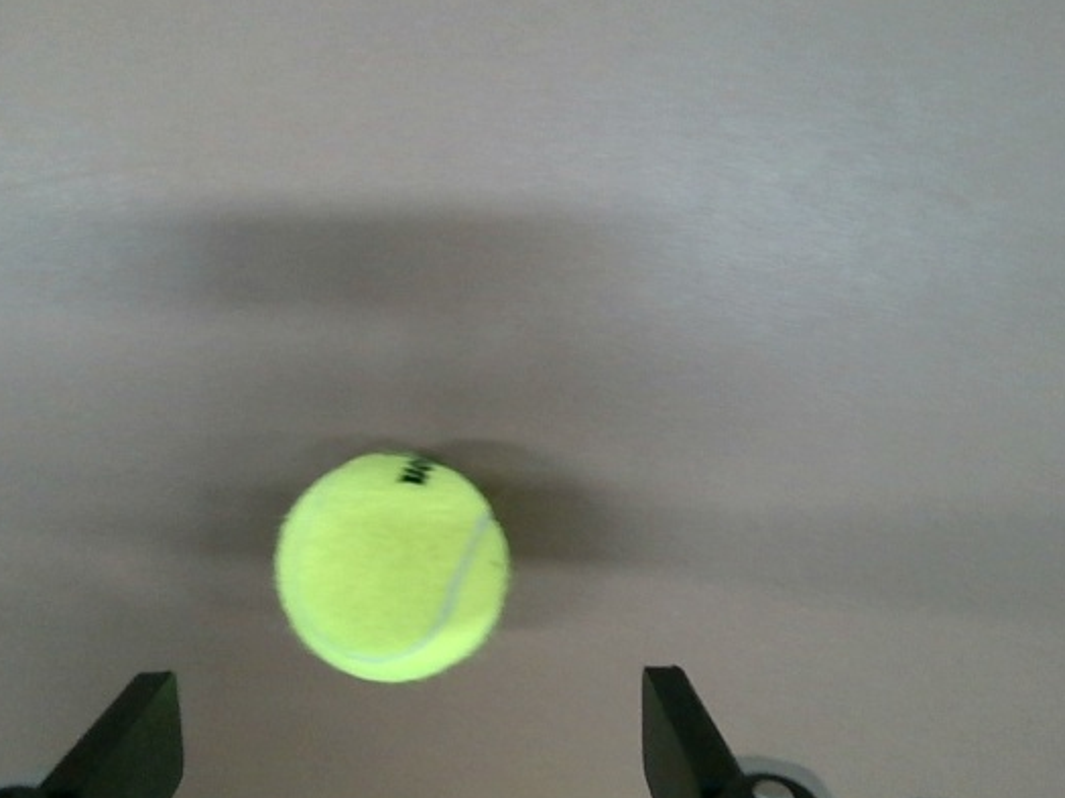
1. Does the width of the tennis ball exceed 20 cm? Answer yes or no.
no
2. How far away from the viewer does the tennis ball sit in centimetres?
About 21.7 cm.
